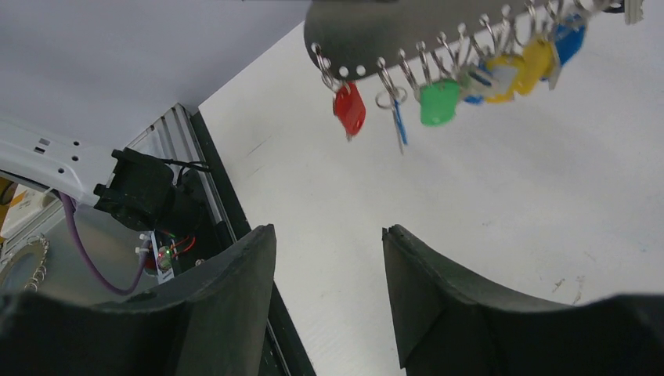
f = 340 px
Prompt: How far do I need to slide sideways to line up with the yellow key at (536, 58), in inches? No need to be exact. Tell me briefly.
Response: Just about 4 inches to the right.

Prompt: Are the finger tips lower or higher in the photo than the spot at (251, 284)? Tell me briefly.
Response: In the photo, the finger tips appear higher than the spot at (251, 284).

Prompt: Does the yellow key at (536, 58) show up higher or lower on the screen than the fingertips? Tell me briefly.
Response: The yellow key at (536, 58) is higher in the photo.

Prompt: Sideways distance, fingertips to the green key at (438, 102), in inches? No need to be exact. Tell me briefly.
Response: Roughly 2 inches to the right.

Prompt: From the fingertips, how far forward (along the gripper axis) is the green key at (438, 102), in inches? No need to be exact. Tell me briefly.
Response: The green key at (438, 102): 2 inches.

